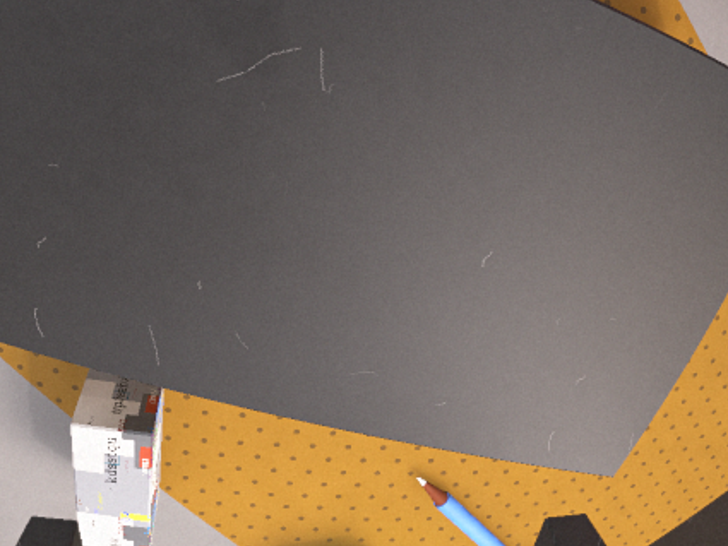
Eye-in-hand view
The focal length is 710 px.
farther item, the pen at column 473, row 529 vs the box at column 346, row 166: the pen
depth of point column 190, row 466: 11 inches
point column 352, row 543 observed depth: 12 inches
